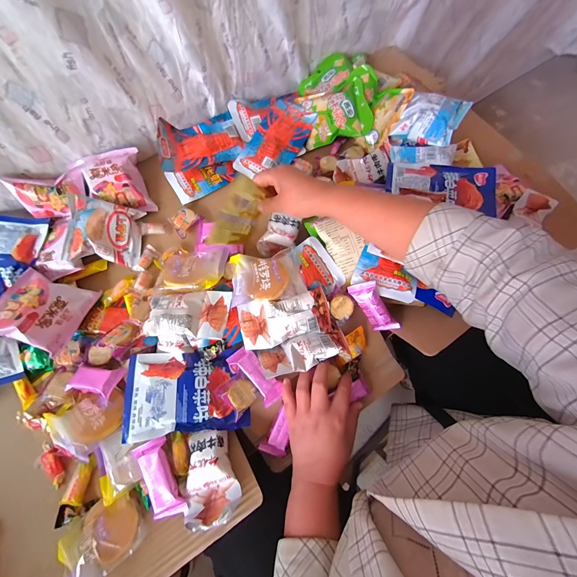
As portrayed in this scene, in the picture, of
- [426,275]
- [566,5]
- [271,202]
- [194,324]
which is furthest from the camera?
[566,5]

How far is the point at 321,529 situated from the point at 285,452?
105 millimetres

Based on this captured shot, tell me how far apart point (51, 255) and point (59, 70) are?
27.2 cm

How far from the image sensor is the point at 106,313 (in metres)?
0.45

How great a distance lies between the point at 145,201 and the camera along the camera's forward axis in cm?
50.7

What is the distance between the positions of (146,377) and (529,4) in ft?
4.71

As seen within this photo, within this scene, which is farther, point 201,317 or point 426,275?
point 201,317

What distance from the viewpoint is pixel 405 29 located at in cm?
65.4

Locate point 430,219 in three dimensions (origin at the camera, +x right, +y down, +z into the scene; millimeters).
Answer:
(167, -81, 316)

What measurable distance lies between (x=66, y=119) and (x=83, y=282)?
263 mm

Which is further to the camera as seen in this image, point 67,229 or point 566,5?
point 566,5

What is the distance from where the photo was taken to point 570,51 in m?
1.14

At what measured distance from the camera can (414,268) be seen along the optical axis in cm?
34.9

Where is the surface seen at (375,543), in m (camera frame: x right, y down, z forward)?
(0.080, 0.233, 0.245)

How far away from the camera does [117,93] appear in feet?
1.42

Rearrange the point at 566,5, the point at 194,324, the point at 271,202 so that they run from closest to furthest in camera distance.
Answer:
the point at 194,324
the point at 271,202
the point at 566,5

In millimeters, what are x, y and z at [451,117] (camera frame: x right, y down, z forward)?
(304, -317, 499)

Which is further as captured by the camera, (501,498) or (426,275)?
(426,275)

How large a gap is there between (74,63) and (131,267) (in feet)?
0.98

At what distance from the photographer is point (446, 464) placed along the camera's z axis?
0.910ft

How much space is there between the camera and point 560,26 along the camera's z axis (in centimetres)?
103.4

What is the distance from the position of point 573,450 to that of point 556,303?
0.11 meters

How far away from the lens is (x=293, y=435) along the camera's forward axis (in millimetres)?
395
